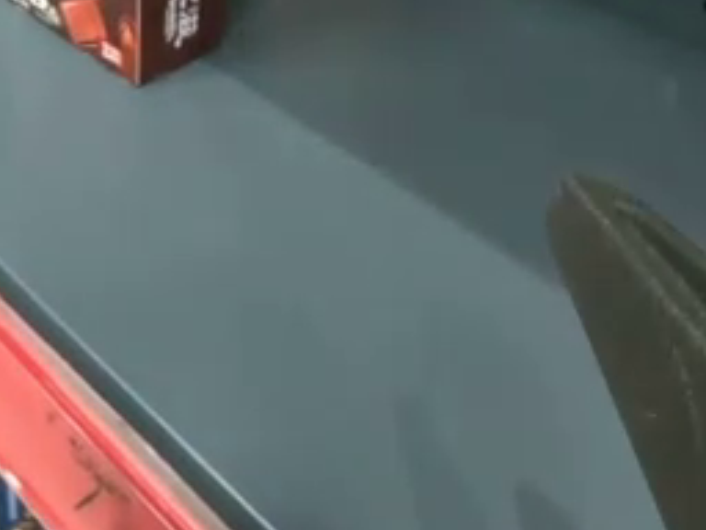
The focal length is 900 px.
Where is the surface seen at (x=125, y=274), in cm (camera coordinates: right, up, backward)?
(-7.2, -0.3, -28.5)

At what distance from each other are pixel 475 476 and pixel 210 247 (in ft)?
0.35

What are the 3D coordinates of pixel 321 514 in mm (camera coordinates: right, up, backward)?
(-9, -64, -241)

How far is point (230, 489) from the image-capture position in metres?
0.24

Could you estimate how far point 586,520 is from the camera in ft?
0.84

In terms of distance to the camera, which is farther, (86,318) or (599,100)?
(599,100)

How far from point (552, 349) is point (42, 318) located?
6.04 inches

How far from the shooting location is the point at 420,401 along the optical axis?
0.27 meters

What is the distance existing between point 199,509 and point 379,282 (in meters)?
0.10

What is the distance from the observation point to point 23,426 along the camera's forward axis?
26.5 centimetres

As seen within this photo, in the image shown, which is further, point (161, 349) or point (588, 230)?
point (161, 349)

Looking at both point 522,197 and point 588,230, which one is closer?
point 588,230

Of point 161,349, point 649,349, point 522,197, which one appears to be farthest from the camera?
point 522,197

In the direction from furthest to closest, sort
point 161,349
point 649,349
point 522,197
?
1. point 522,197
2. point 161,349
3. point 649,349

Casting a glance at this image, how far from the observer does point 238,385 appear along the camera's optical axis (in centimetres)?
26.3

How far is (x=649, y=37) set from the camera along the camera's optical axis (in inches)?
16.74

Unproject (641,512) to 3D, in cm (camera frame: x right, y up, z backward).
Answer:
(7.1, -6.3, -26.0)

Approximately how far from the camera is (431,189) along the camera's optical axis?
0.34m

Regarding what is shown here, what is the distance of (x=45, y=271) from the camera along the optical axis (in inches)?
10.96

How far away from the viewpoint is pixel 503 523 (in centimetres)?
25.0

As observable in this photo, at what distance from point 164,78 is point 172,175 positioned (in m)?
0.06

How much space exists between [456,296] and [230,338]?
0.243 ft

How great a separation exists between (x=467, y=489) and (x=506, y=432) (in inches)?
0.93
